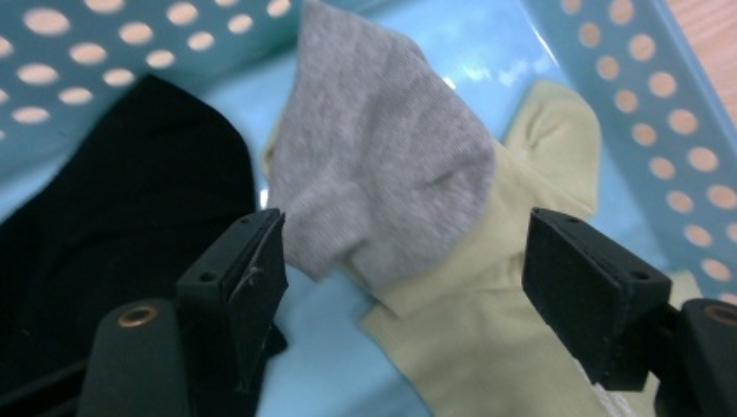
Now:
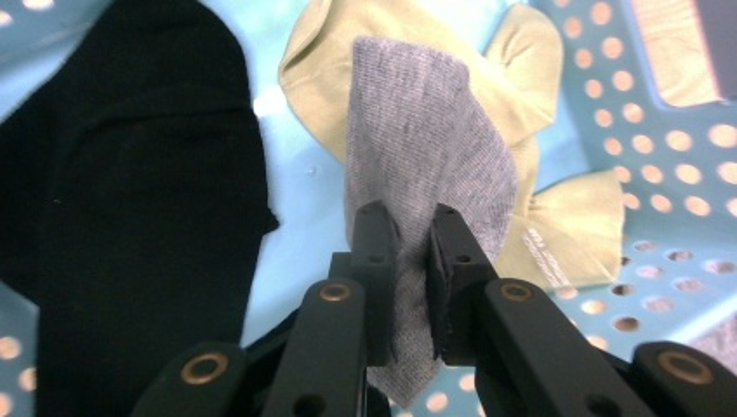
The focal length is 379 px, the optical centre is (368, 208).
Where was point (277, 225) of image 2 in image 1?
[284, 345]
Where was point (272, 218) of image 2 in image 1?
[278, 337]
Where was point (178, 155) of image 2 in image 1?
[167, 272]
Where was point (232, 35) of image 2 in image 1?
[236, 132]
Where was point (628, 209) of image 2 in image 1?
hidden
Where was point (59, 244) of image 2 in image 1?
[24, 383]
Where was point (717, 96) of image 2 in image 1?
out of view
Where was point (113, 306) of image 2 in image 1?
out of view
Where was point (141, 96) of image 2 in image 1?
[130, 206]
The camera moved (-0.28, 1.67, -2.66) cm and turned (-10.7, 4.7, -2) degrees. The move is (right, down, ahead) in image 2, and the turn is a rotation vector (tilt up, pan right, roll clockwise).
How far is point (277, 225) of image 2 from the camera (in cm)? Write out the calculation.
Same point in image 1: (284, 345)
Lens distortion: small
Without the rotation = (284, 345) rotated by (10.7, -4.7, 2) degrees = (252, 268)
Disparity in y = 268 − 225 = 43 px
Pixels from centre = 268 − 208 = 60 px
Depth = (focal length × move down − pixels from centre × move ahead) / disparity = (379 × 1.67 − 60 × (-2.66)) / 43 = (632.93 − (-159.6)) / 43 = 792.53 / 43 = 18.4 cm
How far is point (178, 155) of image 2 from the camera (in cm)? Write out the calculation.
Same point in image 1: (167, 272)
Lens distortion: small
Without the rotation = (167, 272) rotated by (10.7, -4.7, 2) degrees = (127, 194)
Disparity in x = 127 − 178 = -51 px
Pixels from centre = 127 − 368 = -241 px
Depth = (focal length × move right − pixels from centre × move ahead) / disparity = (379 × (-0.28) − (-241) × (-2.66)) / (-51) = (-106.12 − 641.06) / (-51) = -747.18 / (-51) = 14.7 cm
